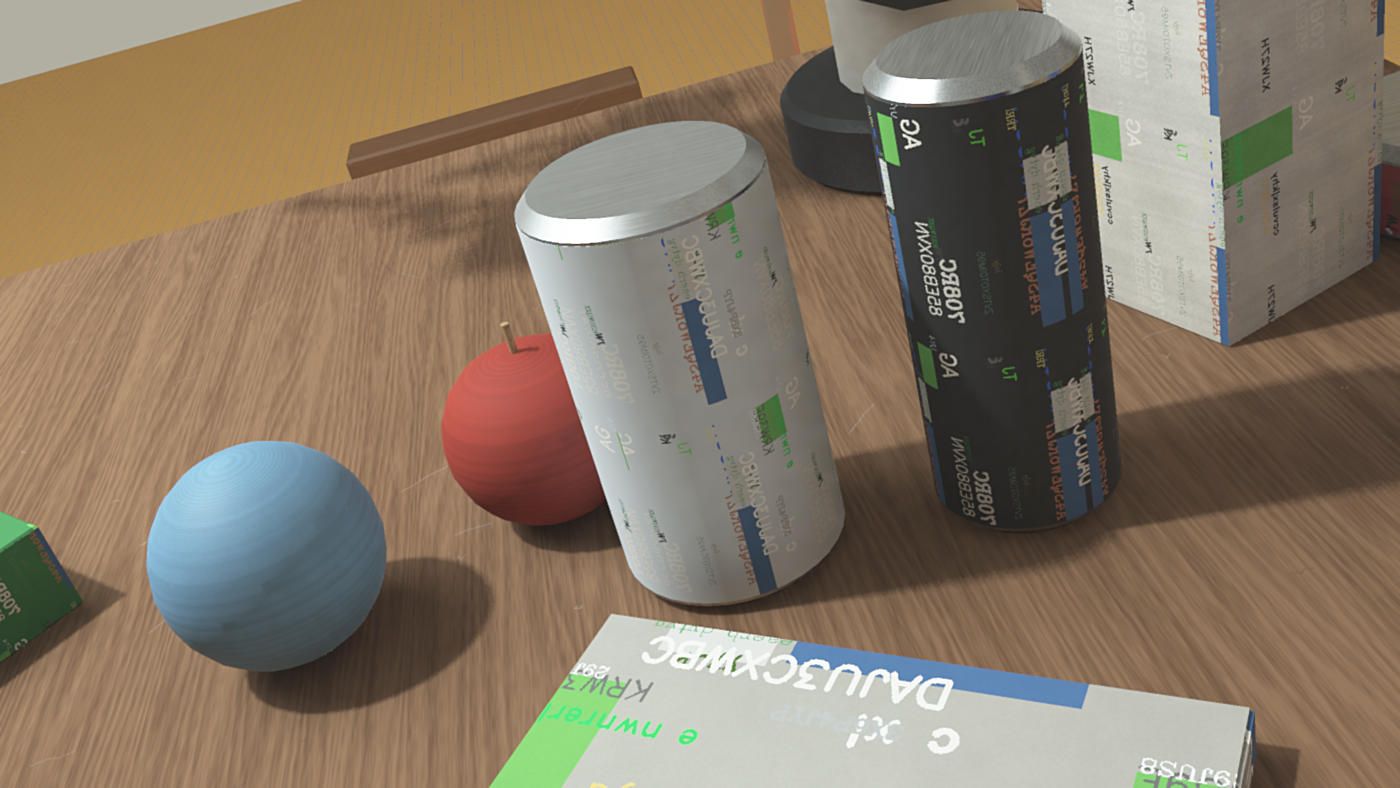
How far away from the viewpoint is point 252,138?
3.33 metres

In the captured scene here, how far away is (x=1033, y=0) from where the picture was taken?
768mm

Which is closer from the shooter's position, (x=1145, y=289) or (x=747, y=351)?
(x=747, y=351)

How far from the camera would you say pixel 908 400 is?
0.46 metres

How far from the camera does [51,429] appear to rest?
59.1cm

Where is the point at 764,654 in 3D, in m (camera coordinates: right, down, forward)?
(0.016, 0.066, 0.346)

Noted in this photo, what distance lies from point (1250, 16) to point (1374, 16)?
0.181ft

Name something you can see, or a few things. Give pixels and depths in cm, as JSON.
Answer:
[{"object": "can", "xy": [999, 264], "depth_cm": 33.6}]

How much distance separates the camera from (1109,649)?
13.36 inches

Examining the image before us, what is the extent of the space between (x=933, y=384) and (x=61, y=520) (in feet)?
1.13

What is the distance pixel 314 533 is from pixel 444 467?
11.2cm

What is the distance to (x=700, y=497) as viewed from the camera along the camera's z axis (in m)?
0.36

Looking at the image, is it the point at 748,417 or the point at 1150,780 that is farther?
the point at 748,417

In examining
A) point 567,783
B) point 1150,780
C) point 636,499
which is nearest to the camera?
point 1150,780

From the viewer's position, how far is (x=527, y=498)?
16.28 inches

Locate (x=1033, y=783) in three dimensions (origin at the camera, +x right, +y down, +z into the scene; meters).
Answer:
(0.071, 0.083, 0.293)

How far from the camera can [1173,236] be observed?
436mm

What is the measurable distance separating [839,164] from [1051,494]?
0.26 meters
